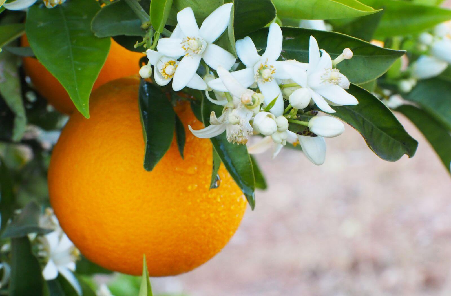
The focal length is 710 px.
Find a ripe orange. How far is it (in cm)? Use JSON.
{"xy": [136, 193], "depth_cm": 32.2}
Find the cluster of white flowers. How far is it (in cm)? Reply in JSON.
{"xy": [253, 84], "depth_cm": 25.8}
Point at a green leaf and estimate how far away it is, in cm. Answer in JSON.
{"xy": [335, 45], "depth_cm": 29.1}
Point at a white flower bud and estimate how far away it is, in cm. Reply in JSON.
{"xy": [326, 126], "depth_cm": 25.4}
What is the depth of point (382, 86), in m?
0.441
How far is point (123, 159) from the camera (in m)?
0.322
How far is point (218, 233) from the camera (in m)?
0.344
